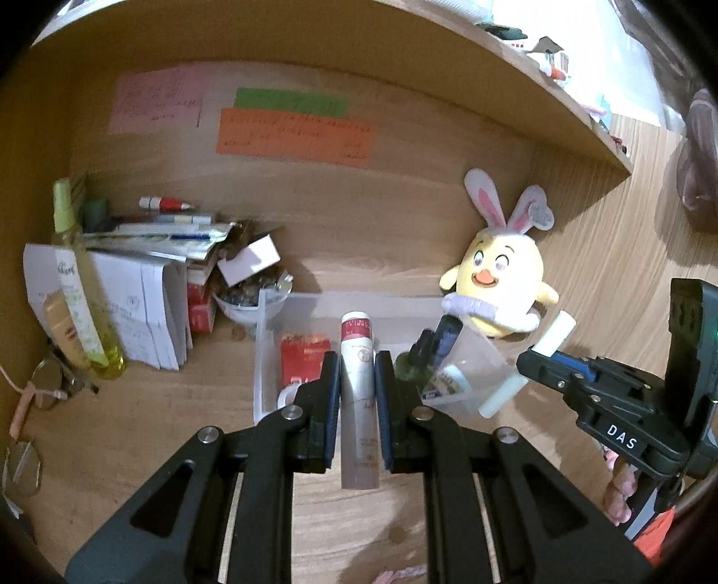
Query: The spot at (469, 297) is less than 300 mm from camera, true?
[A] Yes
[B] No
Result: B
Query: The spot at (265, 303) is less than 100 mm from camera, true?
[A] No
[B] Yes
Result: A
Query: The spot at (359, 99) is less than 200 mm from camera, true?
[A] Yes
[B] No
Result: B
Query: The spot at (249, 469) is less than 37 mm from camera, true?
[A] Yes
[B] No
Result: B
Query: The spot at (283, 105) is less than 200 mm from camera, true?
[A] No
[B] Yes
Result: A
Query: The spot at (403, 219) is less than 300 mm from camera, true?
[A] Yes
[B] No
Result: B
